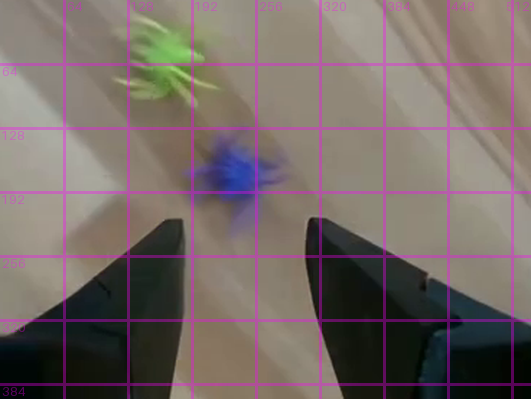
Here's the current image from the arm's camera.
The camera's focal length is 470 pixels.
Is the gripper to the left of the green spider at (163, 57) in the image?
No
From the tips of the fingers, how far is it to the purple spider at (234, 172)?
2.0 inches
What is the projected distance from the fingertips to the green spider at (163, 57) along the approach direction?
2.3 inches
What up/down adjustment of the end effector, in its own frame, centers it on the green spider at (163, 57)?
Up by 1.3 inches
